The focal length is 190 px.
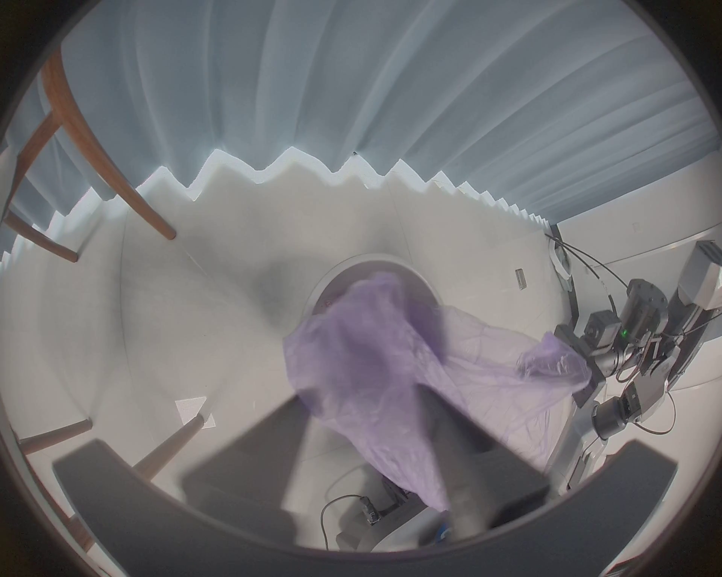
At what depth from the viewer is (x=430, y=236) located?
0.638m

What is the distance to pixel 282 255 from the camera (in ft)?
1.439

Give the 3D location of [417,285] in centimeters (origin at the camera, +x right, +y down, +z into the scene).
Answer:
(8.5, -0.5, 28.9)

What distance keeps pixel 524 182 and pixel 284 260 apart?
115.8 centimetres

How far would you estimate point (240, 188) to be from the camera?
1.369 ft

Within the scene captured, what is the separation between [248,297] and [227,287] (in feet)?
0.174

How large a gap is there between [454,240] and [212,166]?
0.822 m

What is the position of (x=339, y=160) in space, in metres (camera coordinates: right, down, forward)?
(-0.060, -0.346, 0.466)

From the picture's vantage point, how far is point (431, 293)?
0.288 m

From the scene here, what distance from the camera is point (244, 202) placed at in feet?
1.375

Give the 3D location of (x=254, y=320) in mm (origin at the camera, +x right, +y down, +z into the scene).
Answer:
(-232, 69, 388)

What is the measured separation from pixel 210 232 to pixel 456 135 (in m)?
0.712

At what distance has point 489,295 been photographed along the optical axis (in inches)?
28.47

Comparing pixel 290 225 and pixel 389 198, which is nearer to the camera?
pixel 290 225

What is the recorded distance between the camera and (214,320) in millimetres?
352

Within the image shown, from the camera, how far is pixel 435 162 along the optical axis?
1.826ft

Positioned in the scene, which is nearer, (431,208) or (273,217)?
(273,217)

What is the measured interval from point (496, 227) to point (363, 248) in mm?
812

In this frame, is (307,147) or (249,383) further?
(307,147)

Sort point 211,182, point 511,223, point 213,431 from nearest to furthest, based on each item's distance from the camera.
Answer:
point 213,431
point 211,182
point 511,223

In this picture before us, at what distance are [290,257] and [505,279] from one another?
0.942m

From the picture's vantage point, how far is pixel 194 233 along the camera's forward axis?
357 millimetres

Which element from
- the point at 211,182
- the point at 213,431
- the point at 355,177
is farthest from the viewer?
the point at 355,177
